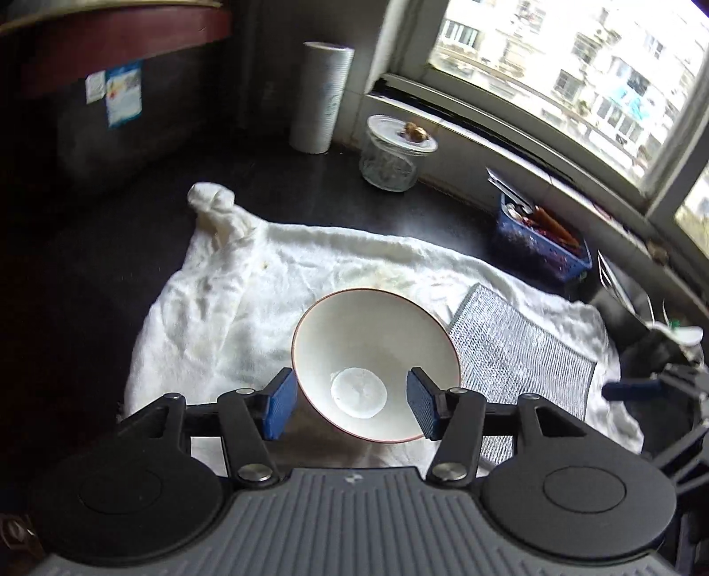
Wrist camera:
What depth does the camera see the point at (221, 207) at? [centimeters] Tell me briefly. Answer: Around 31.0 centimeters.
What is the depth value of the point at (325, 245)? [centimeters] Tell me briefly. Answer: Roughly 34.8 centimeters.
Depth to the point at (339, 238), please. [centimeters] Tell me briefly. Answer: Depth: 35.1 centimeters.
